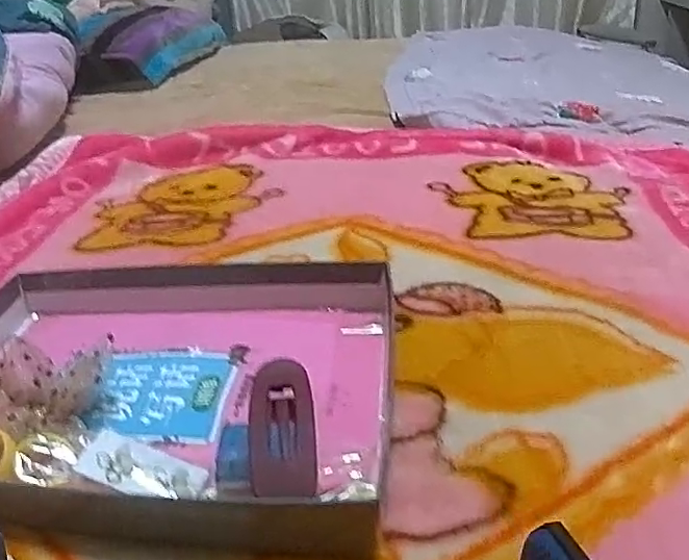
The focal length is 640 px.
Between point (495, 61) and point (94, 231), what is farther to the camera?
point (495, 61)

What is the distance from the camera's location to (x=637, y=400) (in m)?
0.365

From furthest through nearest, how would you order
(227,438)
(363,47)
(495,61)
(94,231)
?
1. (363,47)
2. (495,61)
3. (94,231)
4. (227,438)

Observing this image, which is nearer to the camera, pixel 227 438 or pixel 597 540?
pixel 597 540

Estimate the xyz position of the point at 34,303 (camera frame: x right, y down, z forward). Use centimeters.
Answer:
(-25.5, 1.5, 48.6)

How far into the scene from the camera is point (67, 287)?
1.577ft

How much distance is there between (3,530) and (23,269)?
349mm

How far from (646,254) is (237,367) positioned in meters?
0.374

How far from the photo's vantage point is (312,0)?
268.4cm

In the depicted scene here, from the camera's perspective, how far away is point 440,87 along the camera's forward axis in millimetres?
1068

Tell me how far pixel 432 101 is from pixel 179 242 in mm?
508

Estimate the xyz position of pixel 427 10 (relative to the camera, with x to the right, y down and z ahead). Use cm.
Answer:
(38.9, -119.2, 264.5)

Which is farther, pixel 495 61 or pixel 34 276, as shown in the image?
pixel 495 61

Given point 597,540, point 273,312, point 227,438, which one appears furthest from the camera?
point 273,312

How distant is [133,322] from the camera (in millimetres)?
468

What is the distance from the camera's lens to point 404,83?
1.136m

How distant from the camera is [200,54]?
1.568 metres

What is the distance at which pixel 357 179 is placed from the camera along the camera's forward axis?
0.707 m

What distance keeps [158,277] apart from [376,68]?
100.0 centimetres

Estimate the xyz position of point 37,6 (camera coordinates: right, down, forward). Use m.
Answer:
(-0.596, -0.575, 1.106)

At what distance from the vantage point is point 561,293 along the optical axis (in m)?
0.481

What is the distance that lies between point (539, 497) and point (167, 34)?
1.433 m

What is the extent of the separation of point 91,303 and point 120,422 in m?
0.152
